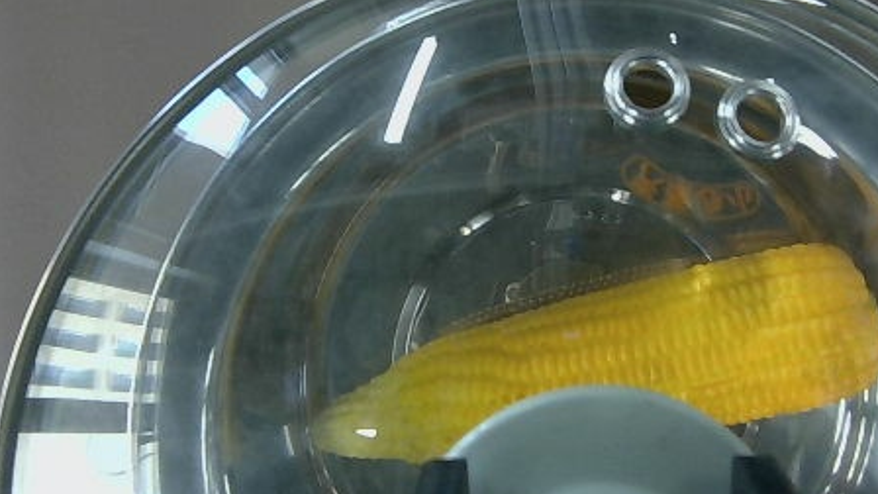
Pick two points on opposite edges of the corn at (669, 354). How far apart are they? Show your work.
True size ≈ 17.0 cm
Endpoints: (314, 429), (876, 311)
Apparent size = √((876 − 314)² + (429 − 311)²) = 574 px
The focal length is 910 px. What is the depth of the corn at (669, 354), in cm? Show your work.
Depth = focal length × true size / apparent size = 910 × 17.0 / 574 = 27.0 cm
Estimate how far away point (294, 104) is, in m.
0.223
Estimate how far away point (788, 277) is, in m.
0.272
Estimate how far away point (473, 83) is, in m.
0.242
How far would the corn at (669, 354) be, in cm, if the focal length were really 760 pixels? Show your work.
Depth = focal length × true size / apparent size = 760 × 17.0 / 574 = 22.5 cm
